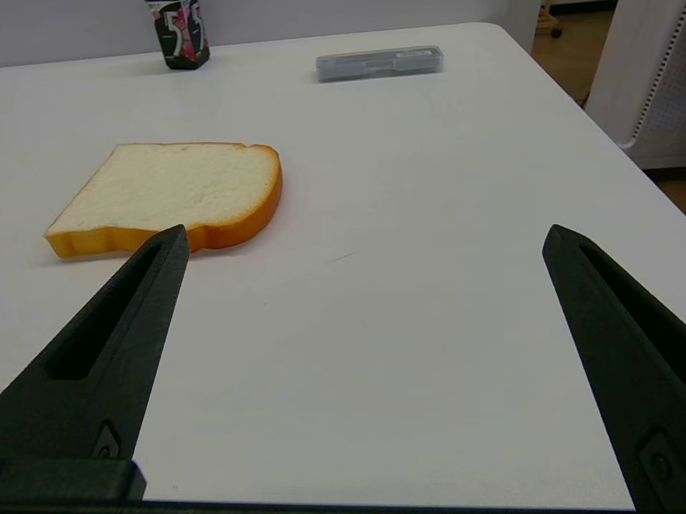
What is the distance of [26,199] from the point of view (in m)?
0.34

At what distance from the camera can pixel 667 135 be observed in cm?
132.3

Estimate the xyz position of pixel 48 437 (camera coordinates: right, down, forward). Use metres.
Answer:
(-0.044, 0.027, 0.065)

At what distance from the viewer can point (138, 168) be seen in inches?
12.62

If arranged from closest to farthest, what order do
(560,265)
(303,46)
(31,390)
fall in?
(31,390) → (560,265) → (303,46)

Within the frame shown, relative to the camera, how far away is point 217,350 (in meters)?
0.25

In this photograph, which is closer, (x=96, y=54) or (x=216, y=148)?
(x=216, y=148)

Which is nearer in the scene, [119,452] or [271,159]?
[119,452]

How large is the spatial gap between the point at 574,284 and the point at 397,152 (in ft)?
0.90

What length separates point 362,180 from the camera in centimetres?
34.7

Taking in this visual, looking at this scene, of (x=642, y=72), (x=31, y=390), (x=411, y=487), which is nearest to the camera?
(x=31, y=390)

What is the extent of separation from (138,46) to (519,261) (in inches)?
20.52

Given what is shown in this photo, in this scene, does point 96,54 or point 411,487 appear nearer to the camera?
point 411,487

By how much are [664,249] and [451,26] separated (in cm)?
39.8

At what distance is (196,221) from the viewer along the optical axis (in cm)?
28.3

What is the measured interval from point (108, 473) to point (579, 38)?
9.254 ft

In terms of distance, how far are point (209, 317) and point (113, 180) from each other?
0.431ft

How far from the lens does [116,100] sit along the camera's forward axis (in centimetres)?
46.1

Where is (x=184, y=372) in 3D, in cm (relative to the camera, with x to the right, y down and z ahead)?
(-8.3, 6.1, 23.8)

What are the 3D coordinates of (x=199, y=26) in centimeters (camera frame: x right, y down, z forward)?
(-16.0, -25.7, 50.5)

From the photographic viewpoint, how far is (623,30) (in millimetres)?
1229

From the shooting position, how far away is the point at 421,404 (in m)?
0.23

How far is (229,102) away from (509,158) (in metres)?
0.27
